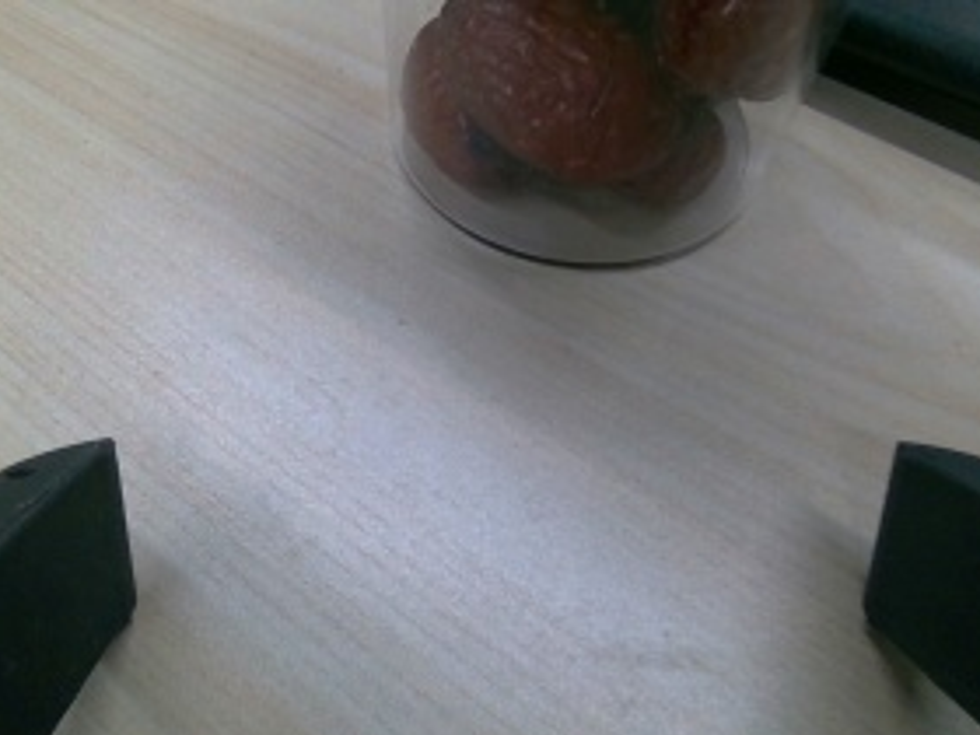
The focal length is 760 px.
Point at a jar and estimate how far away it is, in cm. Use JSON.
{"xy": [593, 113], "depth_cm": 9.8}
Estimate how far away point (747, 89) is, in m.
0.097
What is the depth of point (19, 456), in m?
0.106
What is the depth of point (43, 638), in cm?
6.7
